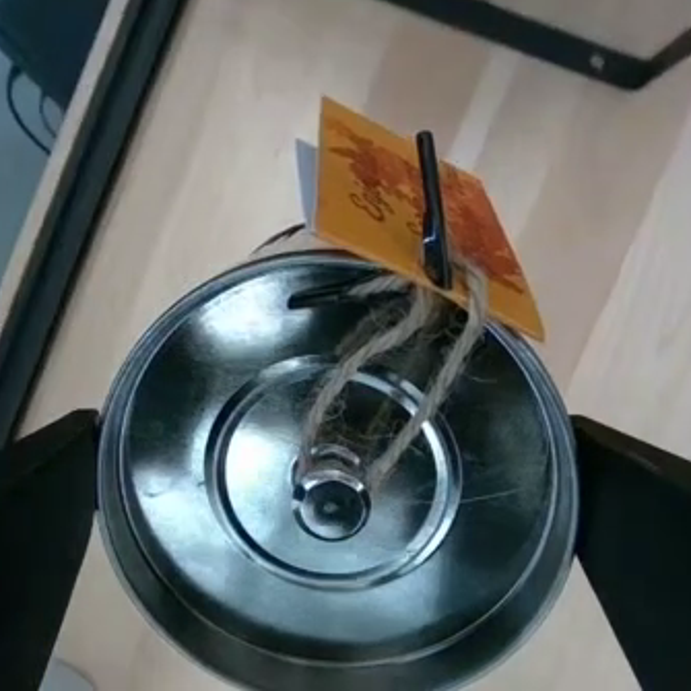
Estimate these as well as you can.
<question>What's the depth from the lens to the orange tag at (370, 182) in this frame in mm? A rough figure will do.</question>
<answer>~100 mm</answer>
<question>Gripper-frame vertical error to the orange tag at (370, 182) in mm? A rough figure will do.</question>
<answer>42 mm up</answer>
